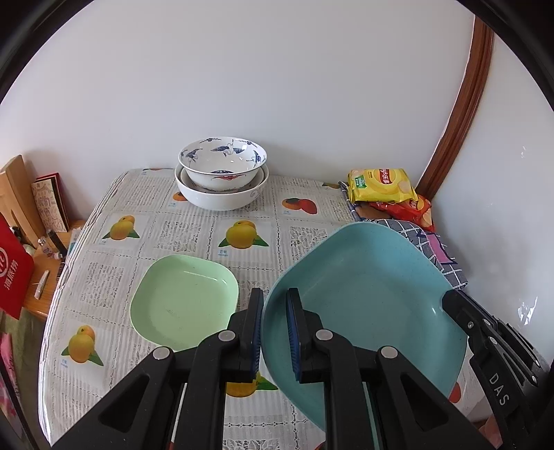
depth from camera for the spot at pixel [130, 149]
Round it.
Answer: Close to 17 in.
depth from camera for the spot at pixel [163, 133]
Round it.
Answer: Close to 17 in.
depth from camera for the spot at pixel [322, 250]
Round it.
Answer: Close to 5 in.
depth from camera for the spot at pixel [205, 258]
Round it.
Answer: Close to 14 in.
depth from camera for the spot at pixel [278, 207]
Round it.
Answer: Close to 18 in.
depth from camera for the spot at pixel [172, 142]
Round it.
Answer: Close to 18 in.
